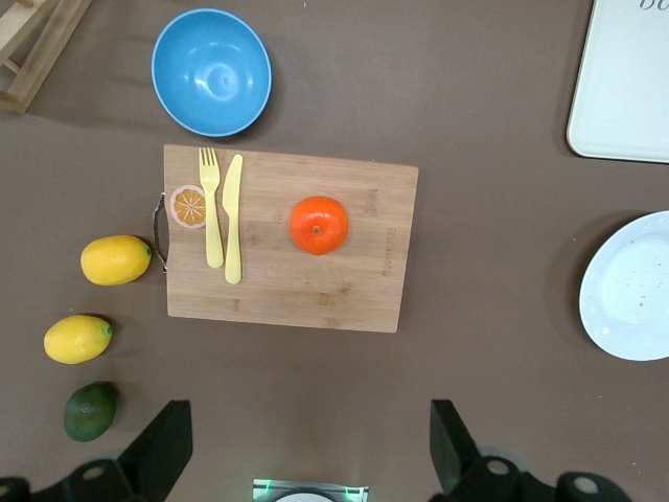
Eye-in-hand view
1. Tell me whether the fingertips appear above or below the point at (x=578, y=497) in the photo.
Above
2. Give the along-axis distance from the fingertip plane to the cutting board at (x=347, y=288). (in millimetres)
406 mm
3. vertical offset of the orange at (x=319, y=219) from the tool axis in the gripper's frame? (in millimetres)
Up 77 mm
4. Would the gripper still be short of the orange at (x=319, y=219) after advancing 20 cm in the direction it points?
Yes
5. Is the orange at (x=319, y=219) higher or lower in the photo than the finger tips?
Higher
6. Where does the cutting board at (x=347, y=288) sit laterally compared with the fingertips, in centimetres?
Right 2.3 cm
